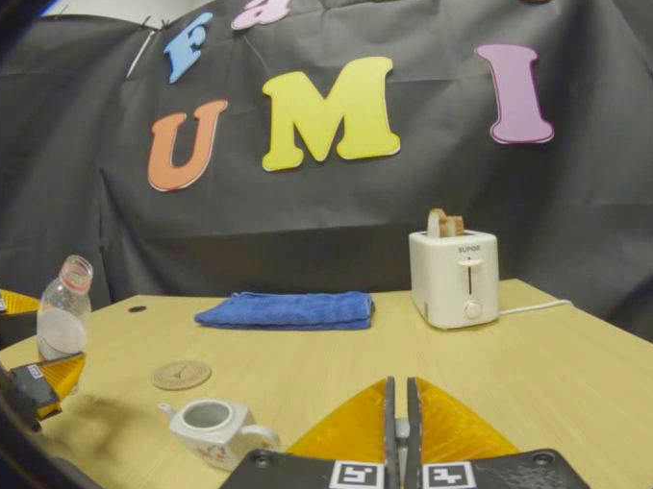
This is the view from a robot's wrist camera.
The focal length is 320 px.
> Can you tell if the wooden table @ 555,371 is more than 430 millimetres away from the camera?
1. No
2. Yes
1
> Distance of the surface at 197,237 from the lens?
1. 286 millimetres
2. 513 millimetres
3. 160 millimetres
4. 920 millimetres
4
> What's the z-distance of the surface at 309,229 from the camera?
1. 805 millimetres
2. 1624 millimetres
1
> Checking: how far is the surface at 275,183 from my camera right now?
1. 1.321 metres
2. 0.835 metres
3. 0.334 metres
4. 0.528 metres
2
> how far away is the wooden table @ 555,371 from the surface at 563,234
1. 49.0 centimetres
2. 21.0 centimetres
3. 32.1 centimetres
1
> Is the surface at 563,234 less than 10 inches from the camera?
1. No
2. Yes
1
